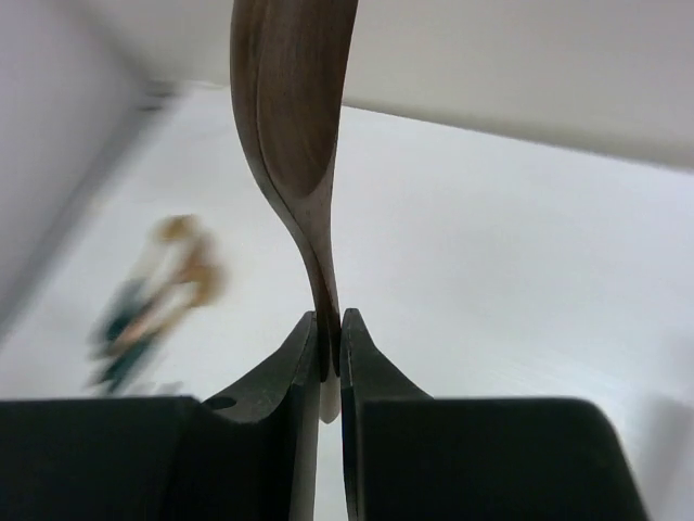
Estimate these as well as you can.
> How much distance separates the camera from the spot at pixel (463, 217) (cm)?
41 cm
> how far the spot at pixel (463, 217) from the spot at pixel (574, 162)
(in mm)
113 mm
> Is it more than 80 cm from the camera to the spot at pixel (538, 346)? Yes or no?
no
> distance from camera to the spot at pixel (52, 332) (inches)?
21 in
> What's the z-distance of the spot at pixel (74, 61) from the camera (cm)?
67 cm
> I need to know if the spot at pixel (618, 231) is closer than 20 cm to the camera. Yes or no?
no
